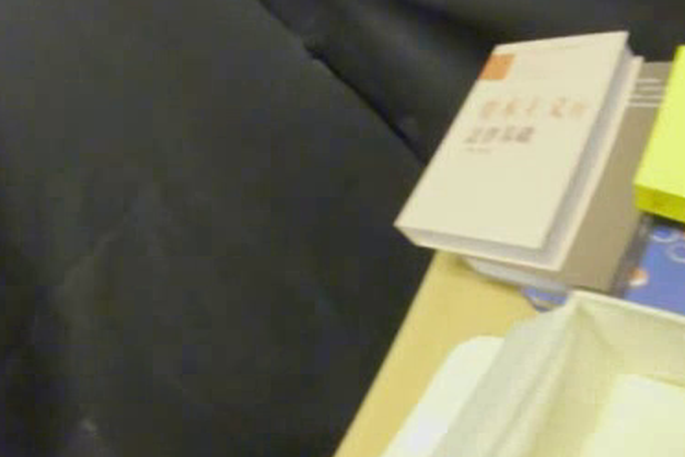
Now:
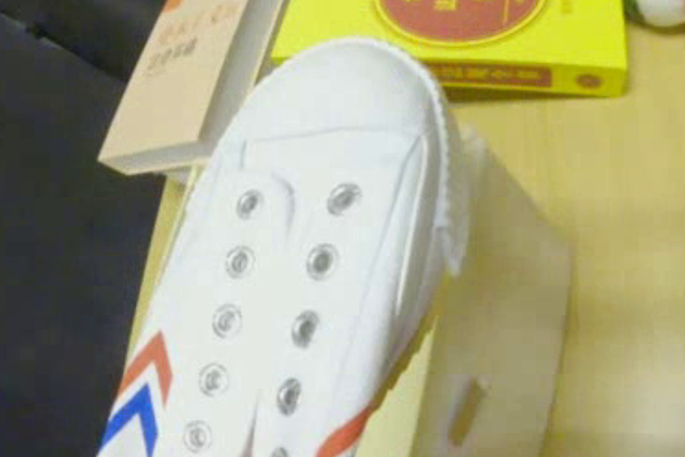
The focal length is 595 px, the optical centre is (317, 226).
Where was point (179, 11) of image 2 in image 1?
[504, 86]
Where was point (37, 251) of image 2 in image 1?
[257, 271]
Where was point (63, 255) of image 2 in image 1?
[281, 280]
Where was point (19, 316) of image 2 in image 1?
[217, 331]
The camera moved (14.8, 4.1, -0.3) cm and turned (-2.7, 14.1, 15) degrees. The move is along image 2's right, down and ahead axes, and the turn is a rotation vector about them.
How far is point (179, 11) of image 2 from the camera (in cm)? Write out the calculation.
In image 1: (504, 86)
Lens distortion: too large to triangulate
Depth by eye ~ 57.6 cm
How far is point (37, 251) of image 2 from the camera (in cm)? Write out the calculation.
In image 1: (257, 271)
Lens distortion: too large to triangulate
Depth by eye ~ 83.9 cm
